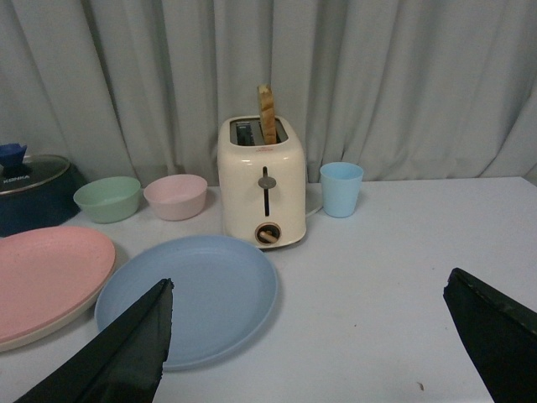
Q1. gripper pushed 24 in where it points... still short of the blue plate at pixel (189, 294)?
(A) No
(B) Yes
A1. A

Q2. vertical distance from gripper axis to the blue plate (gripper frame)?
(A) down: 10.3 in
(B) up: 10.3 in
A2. A

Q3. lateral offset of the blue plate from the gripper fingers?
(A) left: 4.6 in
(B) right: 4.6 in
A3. A

